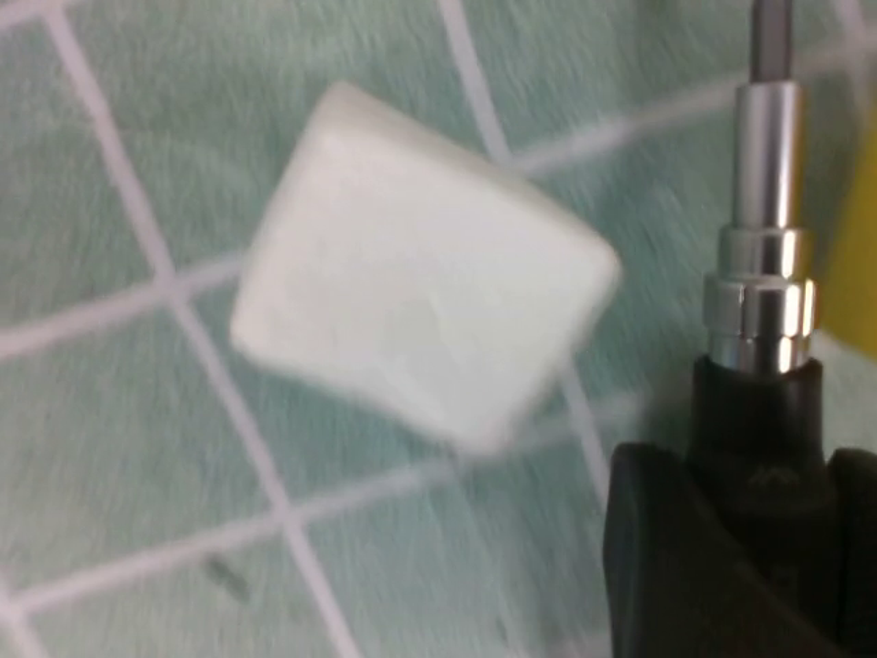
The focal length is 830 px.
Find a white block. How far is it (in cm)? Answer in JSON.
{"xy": [415, 281], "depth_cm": 9.3}
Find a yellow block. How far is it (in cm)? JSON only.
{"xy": [847, 307], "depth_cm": 11.3}
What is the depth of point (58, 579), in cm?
14.7
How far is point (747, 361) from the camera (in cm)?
10.6
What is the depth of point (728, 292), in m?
0.106
